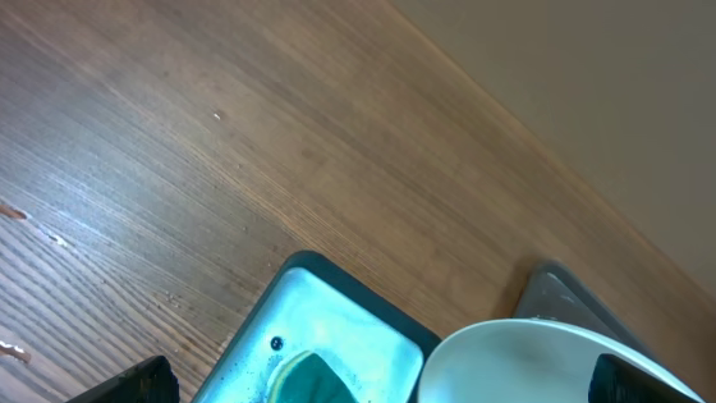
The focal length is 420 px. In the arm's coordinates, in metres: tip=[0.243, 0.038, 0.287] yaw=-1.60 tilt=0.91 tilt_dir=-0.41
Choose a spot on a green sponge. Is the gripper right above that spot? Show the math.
Green sponge: pixel (311, 395)
Spot straight below the gripper: (227, 385)
Error right in the image ≈ 0.073 m
Error up in the image ≈ -0.008 m
Image right, in the arm's axes = (cos(yaw), sin(yaw)) = (cos(-1.60), sin(-1.60)) = (-0.029, -1.000)
Image up, in the arm's axes = (-sin(yaw), cos(yaw)) = (1.000, -0.029)
Move = error right × image right + error up × image up = 0.073 × (-0.029, -1.000) + (-0.008) × (1.000, -0.029) = (-0.010, -0.073) m
New position = tip + move = (0.243, 0.038) + (-0.010, -0.073) = (0.233, -0.035) m
Length of the move = √((-0.010)² + (-0.073)²) = 0.074 m
Lined up (within 0.02 m)? 0.074 ≥ 0.02, so no
